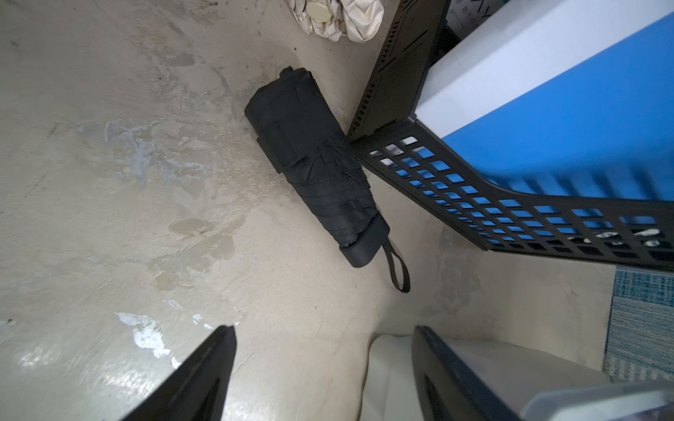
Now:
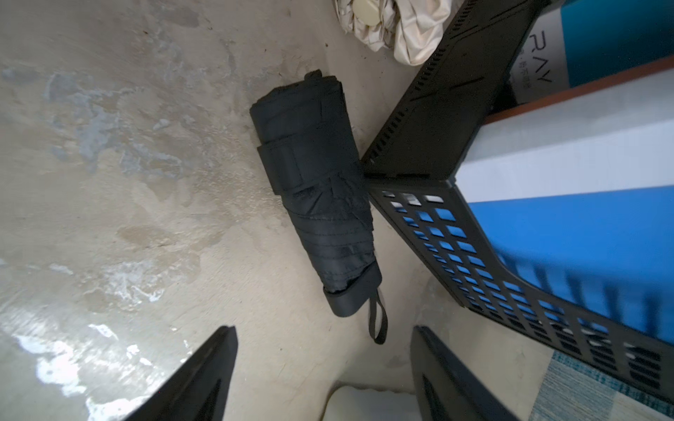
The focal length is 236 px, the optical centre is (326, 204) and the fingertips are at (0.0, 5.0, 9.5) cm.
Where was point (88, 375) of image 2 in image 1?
[169, 340]
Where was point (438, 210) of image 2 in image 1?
[417, 151]
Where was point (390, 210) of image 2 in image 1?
[384, 169]
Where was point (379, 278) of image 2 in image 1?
[386, 227]
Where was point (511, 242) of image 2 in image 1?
[496, 164]
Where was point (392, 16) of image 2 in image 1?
[338, 8]
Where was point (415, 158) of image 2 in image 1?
[385, 113]
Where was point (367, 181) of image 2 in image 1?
[354, 148]
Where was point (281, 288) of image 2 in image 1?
[303, 254]
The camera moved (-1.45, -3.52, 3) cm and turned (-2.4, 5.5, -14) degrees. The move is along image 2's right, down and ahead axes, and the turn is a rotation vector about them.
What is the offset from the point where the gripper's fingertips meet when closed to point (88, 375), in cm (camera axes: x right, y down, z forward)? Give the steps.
Match in image 1: (169, 340)
Lens distortion: small
Without the rotation = (169, 340) rotated by (2.4, -5.5, 14) degrees = (108, 290)
Parallax in y = 290 − 375 = -85 px
Pixels from centre = 290 − 204 = 86 px
Depth = (focal length × move down − pixels from centre × move ahead) ÷ parallax = (236 × (-3.52) − 86 × 3) ÷ (-85) = (-830.72 − 258) ÷ (-85) = -1088.72 ÷ (-85) = 12.8 cm
Right of the camera ≈ -12.9 cm
Down from the camera ≈ 8.7 cm
From the fingertips = (right, down, depth) − fingertips = (-12.9, 8.7, 12.8) − (0.0, 5.0, 9.5) = (-12.9, 3.7, 3.3) cm
Between the fingers? no
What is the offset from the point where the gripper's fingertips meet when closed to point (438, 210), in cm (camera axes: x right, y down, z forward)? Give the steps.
Match in image 1: (417, 151)
Lens distortion: small, but non-square pixels can throw off triangulation
Depth by eye ≈ 16.6 cm
Right of the camera = (x − centre x) × depth ÷ focal length = (438 − 326) × 16.6 ÷ 236 = 7.9 cm
Down from the camera = (y − centre y) × depth ÷ focal length = (210 − 204) × 16.6 ÷ 236 = 0.4 cm
From the fingertips = (right, down, depth) − fingertips = (7.9, 0.4, 16.6) − (0.0, 5.0, 9.5) = (7.9, -4.6, 7.1) cm
Between the fingers? no
